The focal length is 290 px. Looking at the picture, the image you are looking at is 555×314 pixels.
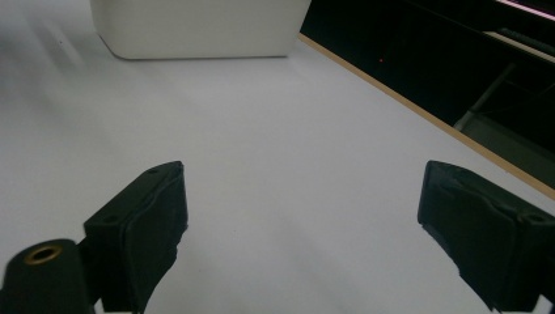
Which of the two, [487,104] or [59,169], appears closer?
[59,169]

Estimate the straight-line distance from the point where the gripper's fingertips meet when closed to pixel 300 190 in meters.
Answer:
0.126

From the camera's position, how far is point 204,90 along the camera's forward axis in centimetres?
31.1

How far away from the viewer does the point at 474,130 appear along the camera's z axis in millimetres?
1579

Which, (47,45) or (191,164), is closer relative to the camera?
(191,164)

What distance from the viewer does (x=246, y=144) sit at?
0.856 ft

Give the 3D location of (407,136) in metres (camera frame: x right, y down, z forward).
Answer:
(0.172, -0.026, 0.372)

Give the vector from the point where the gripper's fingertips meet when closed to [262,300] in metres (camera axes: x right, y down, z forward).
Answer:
(-0.017, 0.074, 0.047)

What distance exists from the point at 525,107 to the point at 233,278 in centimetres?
188.3

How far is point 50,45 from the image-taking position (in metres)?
0.293

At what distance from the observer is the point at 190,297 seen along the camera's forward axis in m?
0.149

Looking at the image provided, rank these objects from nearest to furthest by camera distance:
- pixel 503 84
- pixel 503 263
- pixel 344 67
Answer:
pixel 503 263, pixel 344 67, pixel 503 84

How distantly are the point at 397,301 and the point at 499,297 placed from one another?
0.132 meters

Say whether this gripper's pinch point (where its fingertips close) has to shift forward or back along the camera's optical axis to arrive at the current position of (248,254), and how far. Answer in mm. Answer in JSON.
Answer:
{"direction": "forward", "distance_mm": 66}

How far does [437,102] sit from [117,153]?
1831 mm

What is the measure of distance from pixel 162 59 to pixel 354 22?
1.390 metres

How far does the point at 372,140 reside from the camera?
1.105ft

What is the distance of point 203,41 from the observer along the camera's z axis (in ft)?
1.143

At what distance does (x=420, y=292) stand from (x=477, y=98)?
1.677 m

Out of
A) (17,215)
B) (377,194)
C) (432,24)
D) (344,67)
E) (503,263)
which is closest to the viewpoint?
(503,263)

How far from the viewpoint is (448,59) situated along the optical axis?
156.5cm

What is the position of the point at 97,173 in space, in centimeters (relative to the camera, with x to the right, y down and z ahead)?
(-12.1, 1.1, 19.1)

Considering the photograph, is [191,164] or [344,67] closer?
[191,164]

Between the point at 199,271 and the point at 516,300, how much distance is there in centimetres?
14.1

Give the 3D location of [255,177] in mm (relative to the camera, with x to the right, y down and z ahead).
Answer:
(-17, 17, 232)

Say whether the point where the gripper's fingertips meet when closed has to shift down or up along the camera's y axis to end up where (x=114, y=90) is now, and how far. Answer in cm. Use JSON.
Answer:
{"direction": "up", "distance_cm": 6.8}

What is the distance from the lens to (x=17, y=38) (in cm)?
28.5
